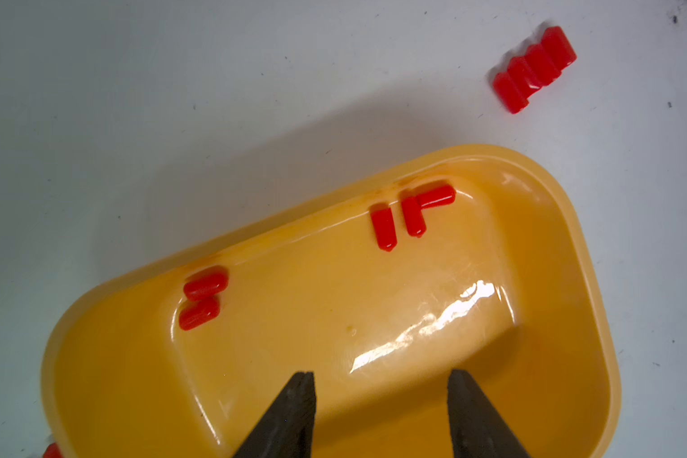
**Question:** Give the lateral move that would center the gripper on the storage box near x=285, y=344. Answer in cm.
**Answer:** left: 6.4 cm

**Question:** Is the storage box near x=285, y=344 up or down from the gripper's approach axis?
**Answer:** down

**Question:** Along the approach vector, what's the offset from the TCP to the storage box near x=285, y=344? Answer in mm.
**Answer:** 76 mm

